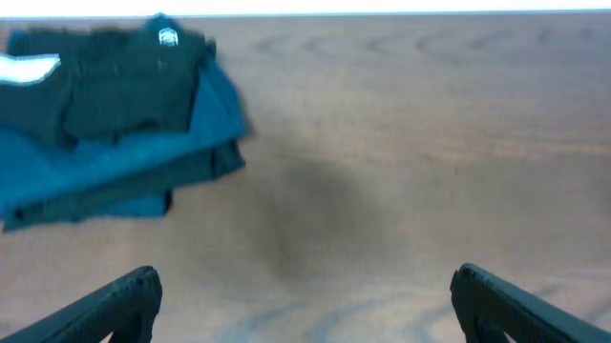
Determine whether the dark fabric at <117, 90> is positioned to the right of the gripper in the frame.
nope
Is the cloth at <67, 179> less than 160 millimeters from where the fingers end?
nope
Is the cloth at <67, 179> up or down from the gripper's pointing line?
down
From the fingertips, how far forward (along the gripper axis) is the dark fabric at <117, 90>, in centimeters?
roughly 26 centimeters
